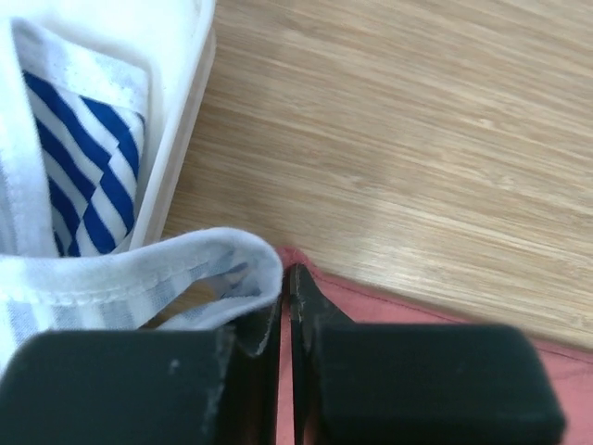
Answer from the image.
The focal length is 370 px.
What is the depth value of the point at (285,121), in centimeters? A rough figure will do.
The point at (285,121) sits about 14cm away.
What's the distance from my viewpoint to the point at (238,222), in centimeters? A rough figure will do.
15cm from the camera.
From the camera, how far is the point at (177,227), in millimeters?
Approximately 146mm.
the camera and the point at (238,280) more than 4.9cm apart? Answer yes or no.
Yes
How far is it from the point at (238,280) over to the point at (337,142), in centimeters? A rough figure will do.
About 7cm, straight-line.
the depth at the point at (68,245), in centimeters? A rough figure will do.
It's roughly 10cm from the lens.
